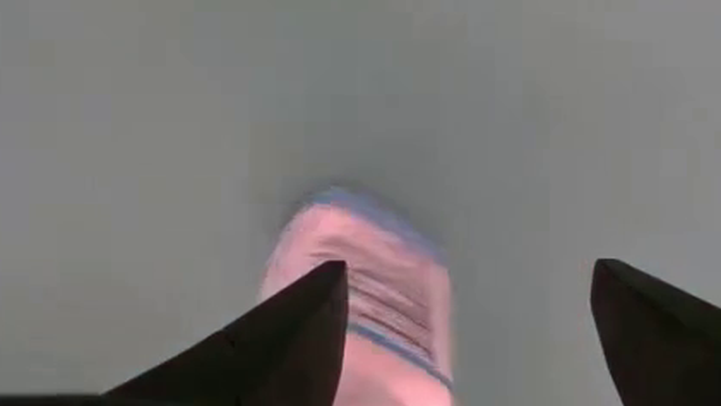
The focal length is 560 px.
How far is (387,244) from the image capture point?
0.607 feet

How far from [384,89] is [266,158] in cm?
4.3

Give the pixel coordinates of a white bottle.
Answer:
[370, 324]

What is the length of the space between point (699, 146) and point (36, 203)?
21.6cm

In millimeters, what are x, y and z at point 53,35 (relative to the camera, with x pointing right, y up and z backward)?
(-81, 45, -154)

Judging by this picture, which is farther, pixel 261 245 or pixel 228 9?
pixel 261 245

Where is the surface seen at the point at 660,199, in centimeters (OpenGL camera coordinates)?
(10.8, 0.1, -18.9)

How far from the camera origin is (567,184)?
184 millimetres

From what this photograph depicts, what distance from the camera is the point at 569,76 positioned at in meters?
0.16

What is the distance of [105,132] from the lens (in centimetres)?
16.9

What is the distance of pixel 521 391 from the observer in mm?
237

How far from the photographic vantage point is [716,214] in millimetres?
193

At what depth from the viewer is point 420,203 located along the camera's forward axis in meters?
0.18

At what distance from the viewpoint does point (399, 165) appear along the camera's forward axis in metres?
0.18

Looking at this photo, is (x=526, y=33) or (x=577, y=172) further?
(x=577, y=172)

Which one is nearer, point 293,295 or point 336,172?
point 293,295

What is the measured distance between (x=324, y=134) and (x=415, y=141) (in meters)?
0.03
